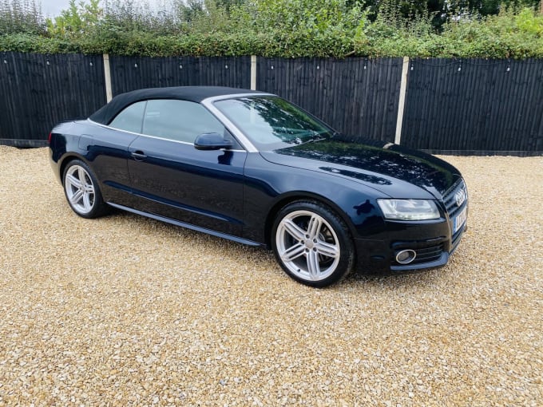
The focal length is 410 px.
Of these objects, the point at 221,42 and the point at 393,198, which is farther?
the point at 221,42

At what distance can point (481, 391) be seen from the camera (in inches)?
88.6

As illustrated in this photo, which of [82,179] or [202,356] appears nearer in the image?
[202,356]

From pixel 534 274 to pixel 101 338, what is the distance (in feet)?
11.7

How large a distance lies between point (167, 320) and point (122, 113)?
257 cm

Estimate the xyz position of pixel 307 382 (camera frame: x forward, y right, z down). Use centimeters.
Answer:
(232, 20, 102)

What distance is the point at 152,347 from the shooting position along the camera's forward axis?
2.60m

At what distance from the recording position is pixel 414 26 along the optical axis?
480 inches

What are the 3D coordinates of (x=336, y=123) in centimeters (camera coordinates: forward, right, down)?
(919, 147, -181)

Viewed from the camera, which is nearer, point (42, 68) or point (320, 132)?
point (320, 132)

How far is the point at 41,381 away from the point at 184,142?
2278 mm

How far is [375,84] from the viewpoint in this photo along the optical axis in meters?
8.86

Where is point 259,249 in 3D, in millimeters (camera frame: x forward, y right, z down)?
(4137, -117, 466)

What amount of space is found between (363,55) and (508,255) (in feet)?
20.3

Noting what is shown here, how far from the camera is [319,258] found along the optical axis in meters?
3.31

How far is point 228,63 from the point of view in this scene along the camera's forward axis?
9.16 metres

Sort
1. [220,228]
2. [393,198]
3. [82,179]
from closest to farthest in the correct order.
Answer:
[393,198] < [220,228] < [82,179]

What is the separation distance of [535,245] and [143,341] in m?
3.89

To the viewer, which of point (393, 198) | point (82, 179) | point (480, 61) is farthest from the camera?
point (480, 61)

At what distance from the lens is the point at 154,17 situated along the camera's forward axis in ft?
35.7

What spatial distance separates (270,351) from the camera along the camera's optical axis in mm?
2578

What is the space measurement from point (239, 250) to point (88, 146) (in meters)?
2.12

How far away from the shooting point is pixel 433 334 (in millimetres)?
2750
